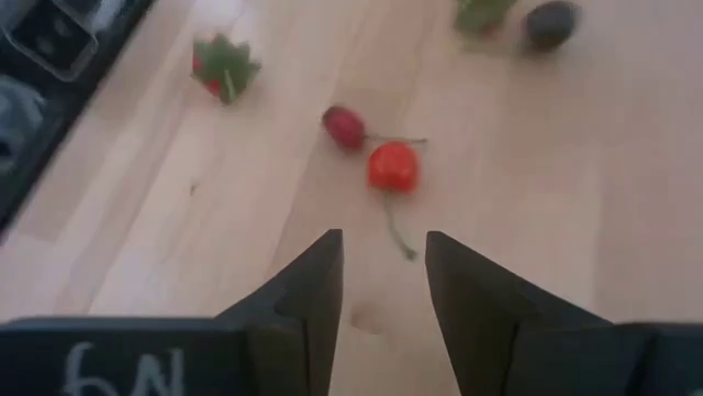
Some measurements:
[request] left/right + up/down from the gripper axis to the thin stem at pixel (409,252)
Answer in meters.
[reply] right: 0.017 meters, then down: 0.026 meters
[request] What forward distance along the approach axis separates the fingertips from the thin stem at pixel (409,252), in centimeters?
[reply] 5.0 centimeters
